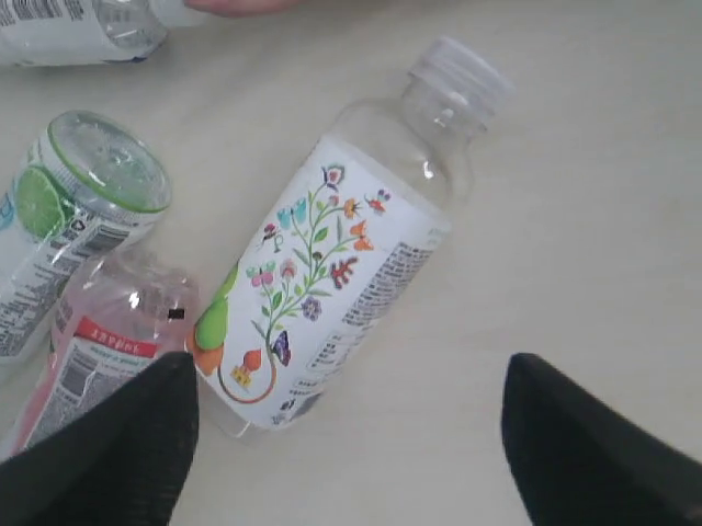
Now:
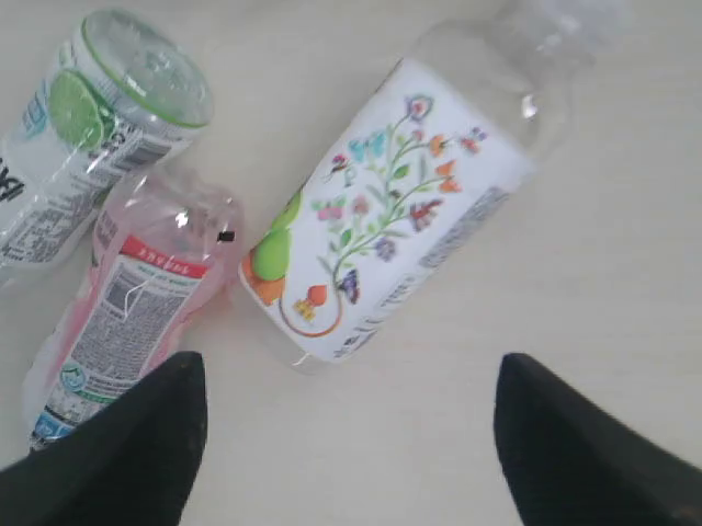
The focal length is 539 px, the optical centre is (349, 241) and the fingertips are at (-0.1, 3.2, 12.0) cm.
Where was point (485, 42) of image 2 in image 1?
[391, 117]
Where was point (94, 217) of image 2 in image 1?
[57, 305]
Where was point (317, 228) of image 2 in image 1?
[251, 294]
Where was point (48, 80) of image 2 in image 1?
[17, 176]
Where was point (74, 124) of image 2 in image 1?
[38, 215]
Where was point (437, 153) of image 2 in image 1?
[350, 215]
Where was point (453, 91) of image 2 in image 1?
[360, 160]
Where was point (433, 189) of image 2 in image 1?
[349, 248]
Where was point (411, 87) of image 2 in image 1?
[327, 158]
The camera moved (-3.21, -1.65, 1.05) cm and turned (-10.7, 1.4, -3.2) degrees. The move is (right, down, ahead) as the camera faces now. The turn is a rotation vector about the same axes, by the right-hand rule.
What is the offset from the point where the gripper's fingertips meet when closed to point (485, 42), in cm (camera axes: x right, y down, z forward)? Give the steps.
Same point in image 1: (391, 117)
Lens distortion: small
With the camera's turn undone = (391, 117) rotated by (10.7, -1.4, 3.2) degrees = (390, 8)
Disparity in x = 390 - 485 = -95 px
Pixels from centre = 390 - 349 = 41 px
Depth = (focal length × move right - pixels from centre × move ahead) / disparity = (539 × (-3.21) - 41 × 1.05) / (-95) = (-1730.19 - 43.05) / (-95) = -1773.24 / (-95) = 18.7 cm
Right of the camera = (x - centre x) × depth / focal length = (485 - 349) × 18.7 / 539 = 4.7 cm
Down from the camera = (y - centre y) × depth / focal length = (42 - 241) × 18.7 / 539 = -6.9 cm
From the fingertips = (right, down, depth) - fingertips = (4.7, -6.9, 18.7) - (-0.1, 3.2, 12.0) = (4.8, -10.1, 6.7) cm
Would closing now pinch that exact spot? no
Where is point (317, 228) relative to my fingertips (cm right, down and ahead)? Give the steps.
Same point in image 1: (251, 294)
Lens distortion: small
With the camera's turn undone = (251, 294) rotated by (10.7, -1.4, 3.2) degrees = (237, 187)
Disparity in x = 237 - 317 = -80 px
Pixels from centre = 237 - 349 = -112 px
Depth = (focal length × move right - pixels from centre × move ahead) / disparity = (539 × (-3.21) - (-112) × 1.05) / (-80) = (-1730.19 - (-117.6)) / (-80) = -1612.59 / (-80) = 20.2 cm
Right of the camera = (x - centre x) × depth / focal length = (317 - 349) × 20.2 / 539 = -1.2 cm
Down from the camera = (y - centre y) × depth / focal length = (228 - 241) × 20.2 / 539 = -0.5 cm
From the fingertips = (right, down, depth) - fingertips = (-1.2, -0.5, 20.2) - (-0.1, 3.2, 12.0) = (-1.1, -3.7, 8.2) cm
Would closing now pinch that exact spot? no
